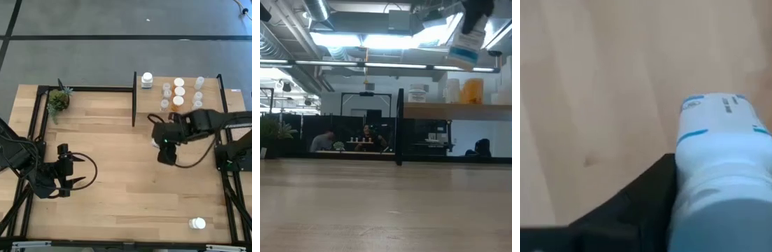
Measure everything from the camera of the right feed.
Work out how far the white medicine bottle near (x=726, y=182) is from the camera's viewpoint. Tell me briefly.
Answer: 0.074 meters from the camera.
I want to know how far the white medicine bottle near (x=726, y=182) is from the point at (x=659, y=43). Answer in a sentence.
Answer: My estimate is 0.279 meters.
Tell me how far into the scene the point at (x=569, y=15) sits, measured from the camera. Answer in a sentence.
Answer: It's roughly 0.337 meters from the lens.
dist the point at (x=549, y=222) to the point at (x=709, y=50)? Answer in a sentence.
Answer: It comes to 0.268 meters.
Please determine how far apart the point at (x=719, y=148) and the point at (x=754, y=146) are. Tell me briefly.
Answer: Estimated: 0.011 meters.
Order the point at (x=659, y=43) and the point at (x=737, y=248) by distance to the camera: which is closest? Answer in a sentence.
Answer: That would be the point at (x=737, y=248).
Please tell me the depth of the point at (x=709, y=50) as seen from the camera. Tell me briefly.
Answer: 0.325 meters or so.
